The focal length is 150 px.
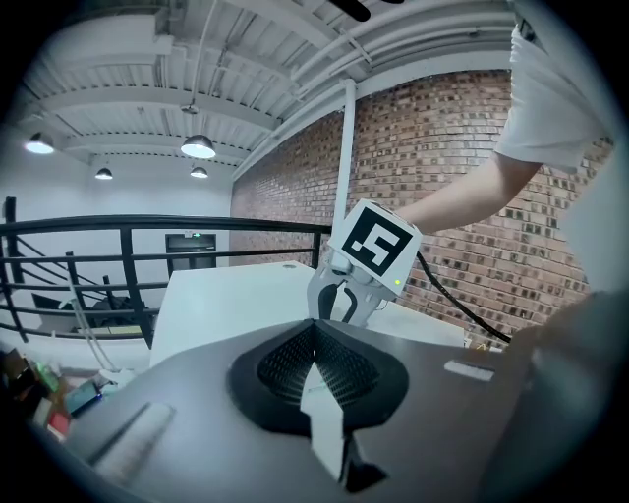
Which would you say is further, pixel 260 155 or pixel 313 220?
pixel 260 155

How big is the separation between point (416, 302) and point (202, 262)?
22.231 ft

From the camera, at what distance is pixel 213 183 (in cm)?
445.3

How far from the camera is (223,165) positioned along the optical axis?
4.50m

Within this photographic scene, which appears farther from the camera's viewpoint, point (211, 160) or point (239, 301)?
point (211, 160)

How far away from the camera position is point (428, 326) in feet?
1.06

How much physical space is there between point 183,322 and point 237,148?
4.96 m

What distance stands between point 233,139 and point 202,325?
14.990 feet

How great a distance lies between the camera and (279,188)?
7.706 ft

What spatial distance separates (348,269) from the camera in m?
0.17

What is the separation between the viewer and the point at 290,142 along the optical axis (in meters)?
2.10

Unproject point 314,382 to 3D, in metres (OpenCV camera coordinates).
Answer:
(0.000, 0.209, 0.184)

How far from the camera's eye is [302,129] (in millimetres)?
1863

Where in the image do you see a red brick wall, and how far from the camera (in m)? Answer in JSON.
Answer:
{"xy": [442, 166], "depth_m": 0.742}

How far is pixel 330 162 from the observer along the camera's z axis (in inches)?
59.19

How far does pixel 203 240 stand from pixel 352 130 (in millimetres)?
6189

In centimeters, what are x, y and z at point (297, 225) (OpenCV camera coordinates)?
(-14.1, -19.1, 121.3)

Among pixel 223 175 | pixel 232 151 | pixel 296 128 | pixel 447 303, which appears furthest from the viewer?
pixel 223 175
